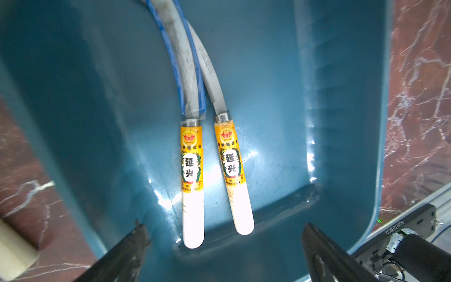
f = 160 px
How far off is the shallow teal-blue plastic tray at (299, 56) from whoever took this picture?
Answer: About 7.2 inches from the camera.
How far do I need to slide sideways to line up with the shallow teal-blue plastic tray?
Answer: Best guess: 3.4 inches to the right.
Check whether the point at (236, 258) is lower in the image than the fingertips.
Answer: Yes.
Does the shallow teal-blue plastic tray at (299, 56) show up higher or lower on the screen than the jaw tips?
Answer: The shallow teal-blue plastic tray at (299, 56) is higher in the shot.
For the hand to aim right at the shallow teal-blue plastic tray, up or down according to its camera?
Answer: Looks like up.
